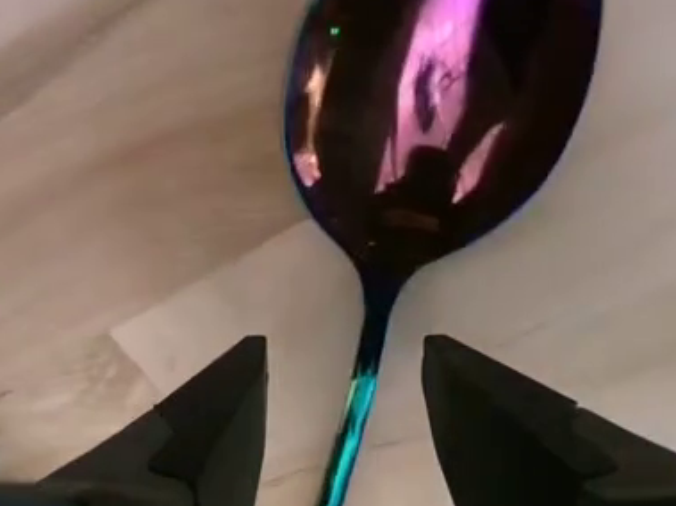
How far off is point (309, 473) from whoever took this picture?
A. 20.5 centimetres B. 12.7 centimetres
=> B. 12.7 centimetres
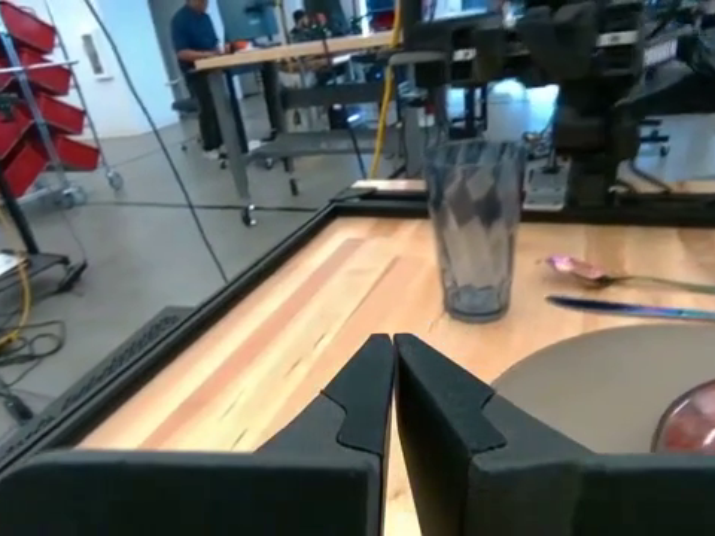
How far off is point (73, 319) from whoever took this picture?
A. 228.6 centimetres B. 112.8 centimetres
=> A. 228.6 centimetres
